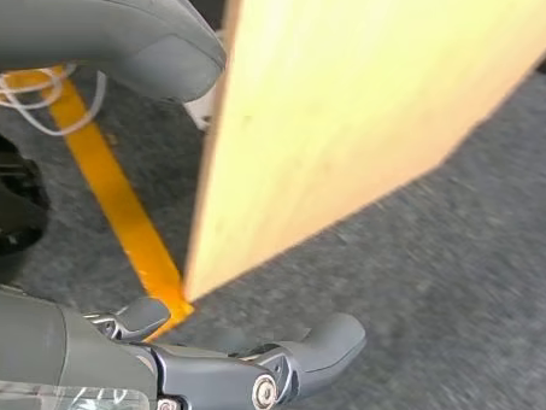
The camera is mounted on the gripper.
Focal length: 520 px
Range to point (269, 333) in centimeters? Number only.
83
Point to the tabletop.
(391, 74)
